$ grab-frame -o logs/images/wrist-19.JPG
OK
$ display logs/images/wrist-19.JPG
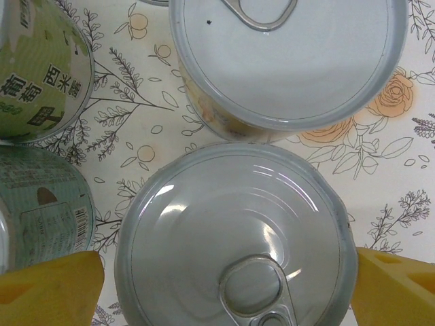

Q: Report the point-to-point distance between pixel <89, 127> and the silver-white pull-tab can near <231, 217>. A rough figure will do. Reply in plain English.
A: Around 98mm, point to point.
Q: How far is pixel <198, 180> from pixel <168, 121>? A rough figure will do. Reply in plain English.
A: That's roughly 69mm.
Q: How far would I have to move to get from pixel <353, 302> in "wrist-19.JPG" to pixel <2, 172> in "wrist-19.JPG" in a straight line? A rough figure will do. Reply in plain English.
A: Around 125mm, point to point.
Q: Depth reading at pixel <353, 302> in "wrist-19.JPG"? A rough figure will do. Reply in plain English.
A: I'd estimate 88mm.
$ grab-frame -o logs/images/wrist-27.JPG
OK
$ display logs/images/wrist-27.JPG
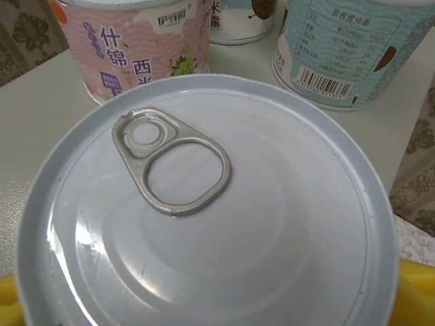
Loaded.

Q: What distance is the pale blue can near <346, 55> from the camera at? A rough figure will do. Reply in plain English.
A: About 128mm.
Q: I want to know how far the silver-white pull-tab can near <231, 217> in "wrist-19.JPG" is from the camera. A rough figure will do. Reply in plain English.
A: Roughly 80mm.
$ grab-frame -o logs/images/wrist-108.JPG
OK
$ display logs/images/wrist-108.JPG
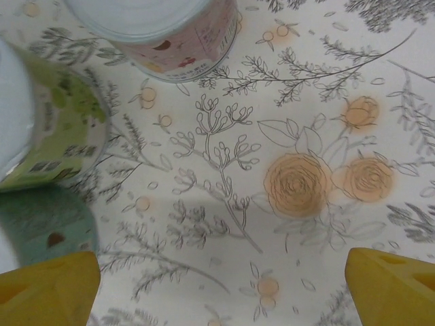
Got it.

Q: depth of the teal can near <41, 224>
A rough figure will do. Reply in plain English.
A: Approximately 133mm.
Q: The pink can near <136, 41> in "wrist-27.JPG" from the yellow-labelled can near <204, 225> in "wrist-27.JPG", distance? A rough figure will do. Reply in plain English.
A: That's roughly 78mm.
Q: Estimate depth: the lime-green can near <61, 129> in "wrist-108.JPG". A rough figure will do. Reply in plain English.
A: The depth is 126mm.
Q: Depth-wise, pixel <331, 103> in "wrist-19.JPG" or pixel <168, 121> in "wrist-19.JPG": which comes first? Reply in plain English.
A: I'd say pixel <331, 103> in "wrist-19.JPG".
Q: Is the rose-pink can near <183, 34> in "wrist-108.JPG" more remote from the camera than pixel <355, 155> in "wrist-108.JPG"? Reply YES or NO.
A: NO
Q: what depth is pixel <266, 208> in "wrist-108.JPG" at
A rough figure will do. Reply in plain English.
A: That's 161mm.
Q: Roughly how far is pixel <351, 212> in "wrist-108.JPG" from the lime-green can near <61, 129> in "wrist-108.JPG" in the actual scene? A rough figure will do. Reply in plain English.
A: 163mm or so.
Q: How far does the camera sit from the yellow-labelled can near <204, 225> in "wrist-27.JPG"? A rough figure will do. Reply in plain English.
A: The camera is 92mm from the yellow-labelled can near <204, 225> in "wrist-27.JPG".
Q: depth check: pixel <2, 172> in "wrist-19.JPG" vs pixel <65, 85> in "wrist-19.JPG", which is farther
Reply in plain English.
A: My answer is pixel <65, 85> in "wrist-19.JPG".
